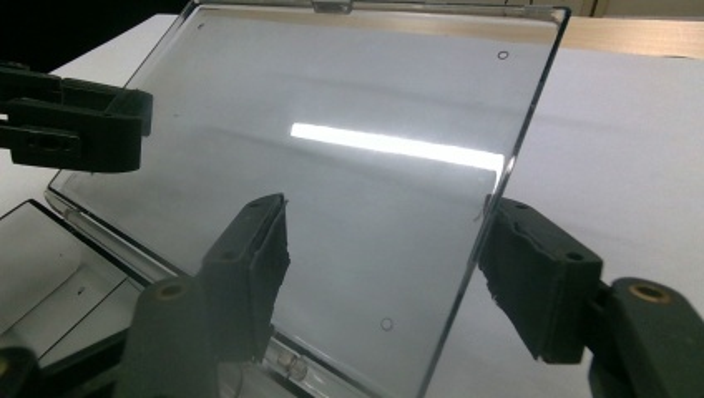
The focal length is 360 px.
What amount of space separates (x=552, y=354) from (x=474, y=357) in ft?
0.22

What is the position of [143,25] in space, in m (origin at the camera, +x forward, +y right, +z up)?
(0.446, -0.259, 0.216)

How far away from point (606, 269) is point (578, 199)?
3.6 centimetres

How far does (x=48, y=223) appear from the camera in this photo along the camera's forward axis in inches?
6.39

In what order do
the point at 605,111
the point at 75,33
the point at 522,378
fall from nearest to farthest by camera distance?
the point at 522,378, the point at 605,111, the point at 75,33

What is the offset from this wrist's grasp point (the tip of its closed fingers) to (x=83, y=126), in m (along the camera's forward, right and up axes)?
(0.009, -0.100, 0.031)

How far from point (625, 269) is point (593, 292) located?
0.320 ft

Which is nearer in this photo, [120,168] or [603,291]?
[603,291]

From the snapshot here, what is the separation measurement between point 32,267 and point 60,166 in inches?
2.81

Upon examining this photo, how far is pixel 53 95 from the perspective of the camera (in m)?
0.17

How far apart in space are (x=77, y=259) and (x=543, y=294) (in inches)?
8.16

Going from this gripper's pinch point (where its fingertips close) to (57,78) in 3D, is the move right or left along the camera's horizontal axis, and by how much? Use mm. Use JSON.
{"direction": "left", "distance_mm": 151}

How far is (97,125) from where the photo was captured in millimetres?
122

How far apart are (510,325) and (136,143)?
0.15 meters

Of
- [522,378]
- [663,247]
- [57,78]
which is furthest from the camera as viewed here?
[57,78]

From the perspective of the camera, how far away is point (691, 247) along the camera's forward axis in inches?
5.40

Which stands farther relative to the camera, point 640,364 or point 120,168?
point 120,168

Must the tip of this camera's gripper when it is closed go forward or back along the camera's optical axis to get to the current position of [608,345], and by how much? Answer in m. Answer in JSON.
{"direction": "back", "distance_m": 0.056}

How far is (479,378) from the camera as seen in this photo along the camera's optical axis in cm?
11.9

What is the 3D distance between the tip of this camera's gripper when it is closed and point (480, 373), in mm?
63

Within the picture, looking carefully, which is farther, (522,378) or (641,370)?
(522,378)

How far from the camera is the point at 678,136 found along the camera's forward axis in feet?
0.57

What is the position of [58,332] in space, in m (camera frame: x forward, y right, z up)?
(0.158, -0.129, -0.059)

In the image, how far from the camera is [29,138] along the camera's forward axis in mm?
118

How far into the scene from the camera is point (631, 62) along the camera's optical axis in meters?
0.22

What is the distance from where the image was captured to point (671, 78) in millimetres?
204

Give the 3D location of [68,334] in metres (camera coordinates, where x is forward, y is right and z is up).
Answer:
(0.157, -0.124, -0.060)
